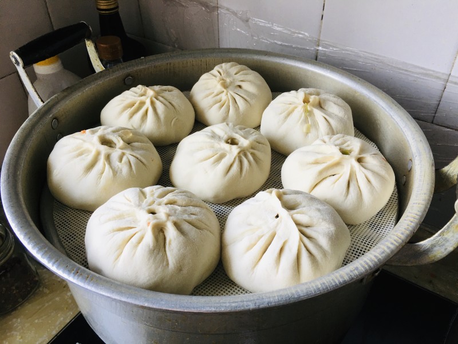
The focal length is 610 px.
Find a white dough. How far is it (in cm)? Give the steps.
Location: (154, 239)
Edge pixels: (86, 234), (220, 243)
Span in the image = sqrt((220 - 86)**2 + (243 - 234)**2) = 134 px
Real span ~ 10.9 cm
Distance from the camera = focal length * real span / span in the image = 610 * 10.9 / 134 = 49.6 cm
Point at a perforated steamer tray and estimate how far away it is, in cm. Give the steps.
Location: (218, 284)
Edge pixels: (43, 223), (395, 221)
Span in the image = sqrt((395 - 43)**2 + (223 - 221)**2) = 352 px
Real span ~ 31.3 cm
Distance from the camera = focal length * real span / span in the image = 610 * 31.3 / 352 = 54.2 cm
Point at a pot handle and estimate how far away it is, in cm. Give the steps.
Location: (51, 50)
Edge pixels: (18, 70), (91, 32)
Span in the image = sqrt((91 - 18)**2 + (70 - 32)**2) = 82 px
Real span ~ 8.1 cm
Distance from the camera = focal length * real span / span in the image = 610 * 8.1 / 82 = 60.3 cm
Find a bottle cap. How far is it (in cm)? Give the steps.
Location: (48, 65)
Edge pixels: (33, 69), (61, 62)
Span in the image = sqrt((61 - 33)**2 + (69 - 62)**2) = 29 px
Real span ~ 3.2 cm
Distance from the camera = focal length * real span / span in the image = 610 * 3.2 / 29 = 67.3 cm
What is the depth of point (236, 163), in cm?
55.5
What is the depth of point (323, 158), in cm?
55.0
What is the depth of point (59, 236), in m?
0.540
